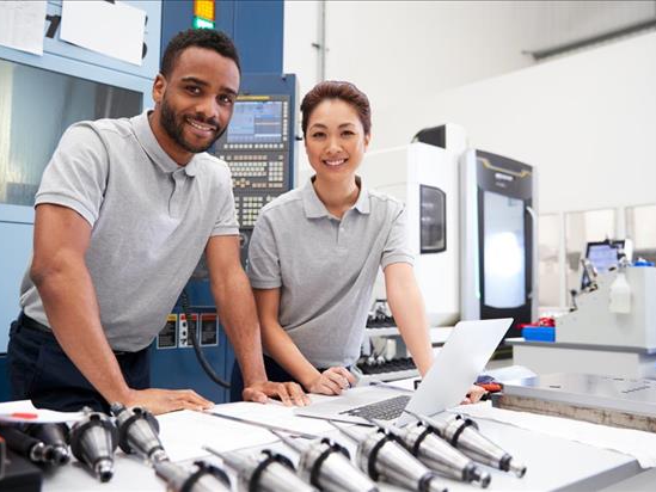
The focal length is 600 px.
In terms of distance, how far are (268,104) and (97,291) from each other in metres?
1.03

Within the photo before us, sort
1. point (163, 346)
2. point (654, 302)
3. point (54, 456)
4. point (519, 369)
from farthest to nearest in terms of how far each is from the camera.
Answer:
point (654, 302) → point (163, 346) → point (519, 369) → point (54, 456)

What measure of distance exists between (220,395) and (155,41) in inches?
48.8

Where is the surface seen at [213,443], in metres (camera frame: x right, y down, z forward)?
(-0.17, 0.29, 0.90)

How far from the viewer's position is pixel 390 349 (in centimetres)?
274

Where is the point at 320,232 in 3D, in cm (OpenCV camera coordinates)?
(-2, -4, 161)

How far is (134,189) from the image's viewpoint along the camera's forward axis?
1.37 m

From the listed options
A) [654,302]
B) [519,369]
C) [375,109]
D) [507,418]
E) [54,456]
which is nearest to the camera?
[54,456]

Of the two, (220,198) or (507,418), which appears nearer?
(507,418)

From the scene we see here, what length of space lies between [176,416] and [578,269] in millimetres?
4550

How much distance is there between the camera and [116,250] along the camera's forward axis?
1357mm

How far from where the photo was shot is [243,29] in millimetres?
2246

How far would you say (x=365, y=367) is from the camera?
2408 mm

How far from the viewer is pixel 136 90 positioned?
2.04 meters

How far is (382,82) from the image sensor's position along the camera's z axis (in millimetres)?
5978

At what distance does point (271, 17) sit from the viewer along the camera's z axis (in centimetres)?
226

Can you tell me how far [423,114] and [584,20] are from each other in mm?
2083

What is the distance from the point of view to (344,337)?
1.64m

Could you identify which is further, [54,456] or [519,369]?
[519,369]

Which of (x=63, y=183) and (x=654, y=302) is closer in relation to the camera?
(x=63, y=183)

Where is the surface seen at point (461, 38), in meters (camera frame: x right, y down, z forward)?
(1.45, -2.25, 6.55)

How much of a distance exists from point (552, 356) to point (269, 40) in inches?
69.6

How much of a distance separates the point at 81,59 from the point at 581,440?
5.75 ft
